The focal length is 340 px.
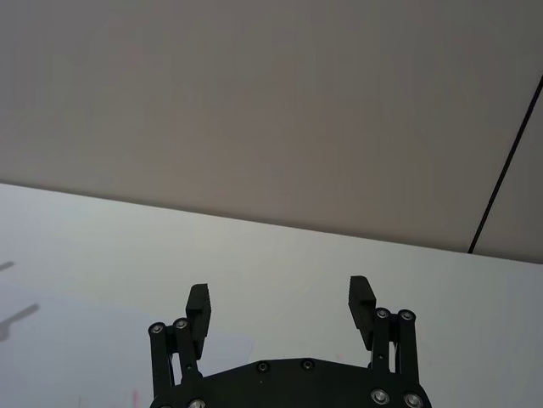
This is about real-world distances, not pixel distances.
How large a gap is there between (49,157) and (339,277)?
1.446 ft

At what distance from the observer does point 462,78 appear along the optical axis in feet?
0.957

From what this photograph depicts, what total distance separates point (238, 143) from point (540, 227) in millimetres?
343

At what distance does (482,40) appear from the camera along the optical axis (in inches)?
10.69

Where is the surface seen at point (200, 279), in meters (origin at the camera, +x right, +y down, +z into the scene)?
(-0.074, 0.081, 0.363)

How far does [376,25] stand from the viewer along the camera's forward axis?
286 mm

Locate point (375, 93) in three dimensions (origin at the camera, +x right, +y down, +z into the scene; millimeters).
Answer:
(102, -107, 319)

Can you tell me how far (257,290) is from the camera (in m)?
0.352

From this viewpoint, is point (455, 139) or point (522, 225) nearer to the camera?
point (455, 139)

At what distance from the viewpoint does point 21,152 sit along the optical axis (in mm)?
492

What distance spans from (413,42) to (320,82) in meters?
0.087

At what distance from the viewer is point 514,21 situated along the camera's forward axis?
10.21 inches

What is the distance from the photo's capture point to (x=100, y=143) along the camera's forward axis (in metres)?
0.444

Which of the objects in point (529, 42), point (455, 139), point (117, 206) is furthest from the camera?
point (117, 206)

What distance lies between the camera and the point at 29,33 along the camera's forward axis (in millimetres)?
377

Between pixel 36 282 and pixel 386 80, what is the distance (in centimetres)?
41.1

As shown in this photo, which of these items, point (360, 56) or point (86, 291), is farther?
point (86, 291)

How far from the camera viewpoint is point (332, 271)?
1.219 feet

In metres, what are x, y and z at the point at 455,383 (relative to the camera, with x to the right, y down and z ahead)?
(0.149, 0.144, 0.265)

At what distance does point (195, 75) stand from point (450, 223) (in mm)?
330

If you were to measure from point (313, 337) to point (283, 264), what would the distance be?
3.71 inches

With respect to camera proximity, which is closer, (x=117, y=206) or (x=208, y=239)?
(x=208, y=239)

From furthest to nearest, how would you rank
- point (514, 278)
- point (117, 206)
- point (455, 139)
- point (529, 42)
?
point (117, 206) > point (514, 278) > point (455, 139) > point (529, 42)
